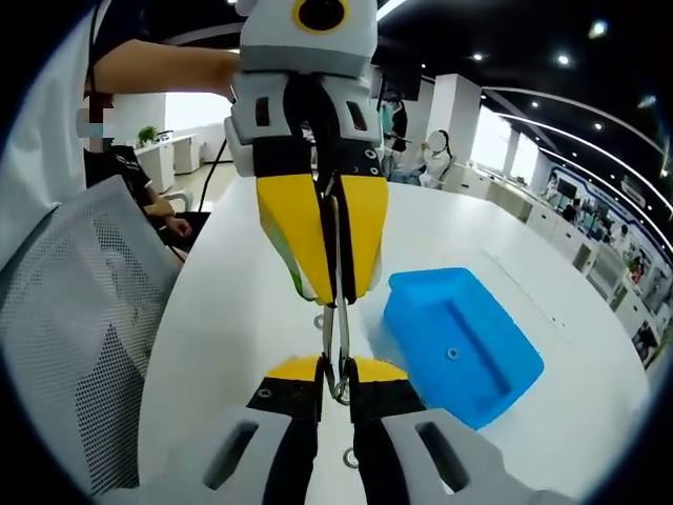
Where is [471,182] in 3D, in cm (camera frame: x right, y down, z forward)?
(199.7, -112.9, 279.0)

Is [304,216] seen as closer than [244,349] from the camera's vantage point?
Yes

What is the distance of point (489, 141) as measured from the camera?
3.664m

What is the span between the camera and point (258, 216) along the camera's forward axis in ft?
1.337

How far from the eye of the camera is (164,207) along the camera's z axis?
2.201ft

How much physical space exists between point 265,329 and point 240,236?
19.5 cm

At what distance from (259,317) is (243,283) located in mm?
59

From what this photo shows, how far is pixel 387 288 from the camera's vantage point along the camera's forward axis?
0.284 m

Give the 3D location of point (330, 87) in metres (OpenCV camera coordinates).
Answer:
(-0.005, -0.099, 0.102)

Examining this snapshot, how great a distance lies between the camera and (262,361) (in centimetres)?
17.4

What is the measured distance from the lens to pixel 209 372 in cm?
15.1

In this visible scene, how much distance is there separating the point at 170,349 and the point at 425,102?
497.1 cm

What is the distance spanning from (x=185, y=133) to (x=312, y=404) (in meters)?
4.799

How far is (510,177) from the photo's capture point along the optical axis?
13.201ft

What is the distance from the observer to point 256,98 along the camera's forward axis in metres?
0.085

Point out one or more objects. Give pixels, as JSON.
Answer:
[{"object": "tweezers", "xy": [328, 335]}]

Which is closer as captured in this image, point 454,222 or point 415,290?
point 415,290

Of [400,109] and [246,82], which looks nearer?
[246,82]
